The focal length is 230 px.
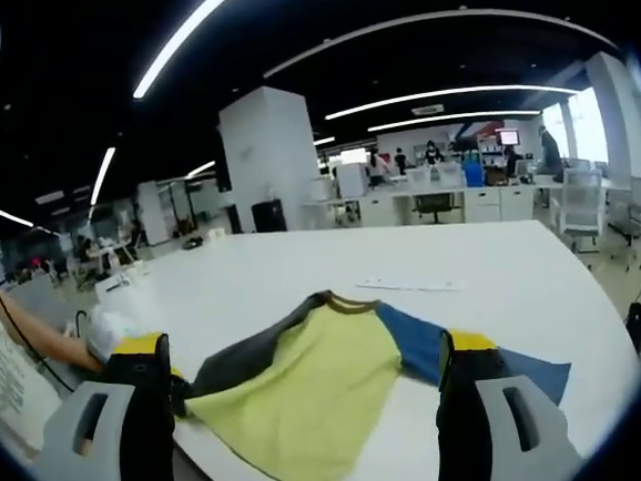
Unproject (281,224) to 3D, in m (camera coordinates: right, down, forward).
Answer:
(-0.516, -0.211, 3.056)

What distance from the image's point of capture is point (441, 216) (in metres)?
3.665

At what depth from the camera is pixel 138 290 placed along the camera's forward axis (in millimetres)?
882

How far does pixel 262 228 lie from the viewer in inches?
119.64

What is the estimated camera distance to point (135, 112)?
7.729 ft

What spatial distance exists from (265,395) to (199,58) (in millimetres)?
3113

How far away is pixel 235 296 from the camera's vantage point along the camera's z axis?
71.6cm

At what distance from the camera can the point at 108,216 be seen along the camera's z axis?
4801mm

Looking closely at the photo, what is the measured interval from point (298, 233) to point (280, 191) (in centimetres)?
181.5

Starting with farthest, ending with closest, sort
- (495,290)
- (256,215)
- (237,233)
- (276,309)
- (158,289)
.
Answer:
1. (237,233)
2. (256,215)
3. (158,289)
4. (276,309)
5. (495,290)

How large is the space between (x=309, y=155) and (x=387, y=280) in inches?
128.90

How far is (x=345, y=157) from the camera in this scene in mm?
5252

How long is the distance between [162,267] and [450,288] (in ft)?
4.907

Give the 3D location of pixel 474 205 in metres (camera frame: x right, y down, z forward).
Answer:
(1.523, -0.329, 1.947)

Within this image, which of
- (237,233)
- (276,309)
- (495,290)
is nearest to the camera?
(495,290)

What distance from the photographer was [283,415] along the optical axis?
0.271 m

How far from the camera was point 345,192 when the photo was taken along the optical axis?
268.9 cm

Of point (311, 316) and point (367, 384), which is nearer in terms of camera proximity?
point (367, 384)

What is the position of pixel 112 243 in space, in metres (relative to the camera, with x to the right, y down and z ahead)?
(-5.048, 0.117, 4.077)

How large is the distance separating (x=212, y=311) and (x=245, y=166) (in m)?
3.022

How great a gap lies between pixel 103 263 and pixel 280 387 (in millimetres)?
5703

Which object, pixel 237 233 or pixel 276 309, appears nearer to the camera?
pixel 276 309

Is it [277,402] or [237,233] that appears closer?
[277,402]
